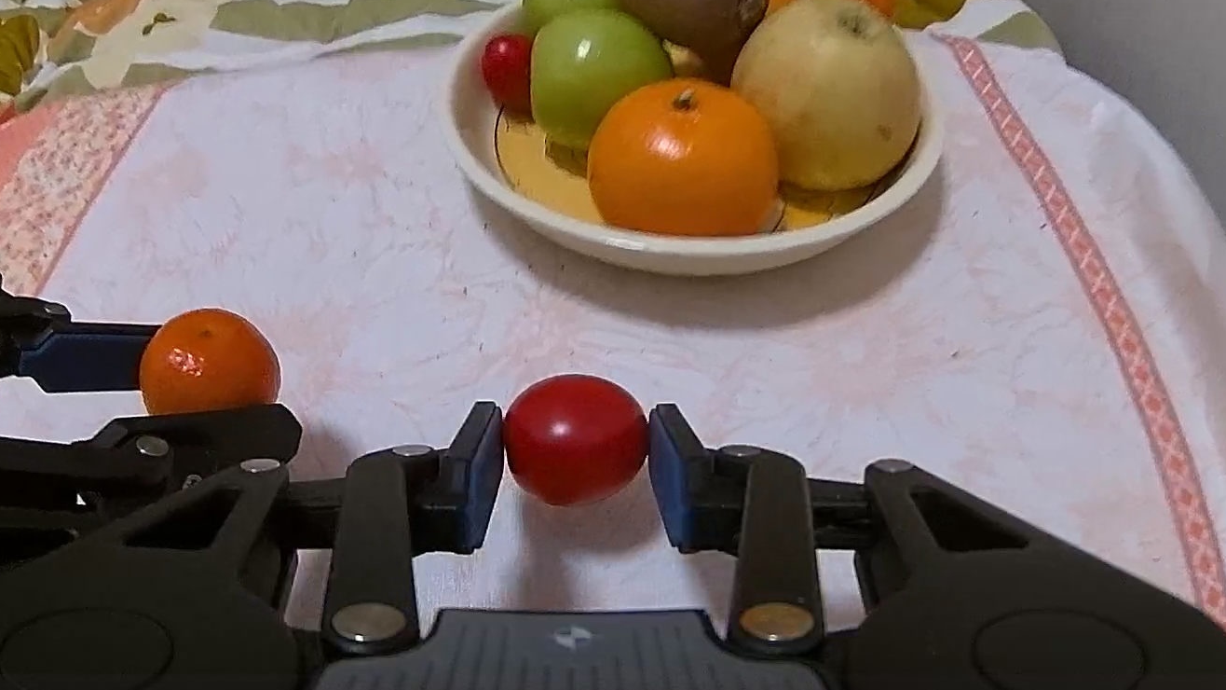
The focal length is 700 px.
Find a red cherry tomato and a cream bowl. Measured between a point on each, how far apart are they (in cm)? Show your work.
Red cherry tomato: at (575, 437), depth ≈ 13.3 cm
Cream bowl: at (710, 254), depth ≈ 19.4 cm
Offset across the image ≈ 5.3 cm
Depth offset = 19.4 - 13.3 = 6.1 cm
Total distance = √(offset across the image² + depth offset²) = √(5.3² + 6.1²) = 8.1 cm
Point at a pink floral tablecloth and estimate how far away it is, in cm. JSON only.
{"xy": [338, 205], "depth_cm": 27.5}
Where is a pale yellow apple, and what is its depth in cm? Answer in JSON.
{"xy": [830, 92], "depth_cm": 21.0}
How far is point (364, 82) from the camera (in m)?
0.337
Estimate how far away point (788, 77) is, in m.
0.216
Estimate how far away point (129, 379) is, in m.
0.155
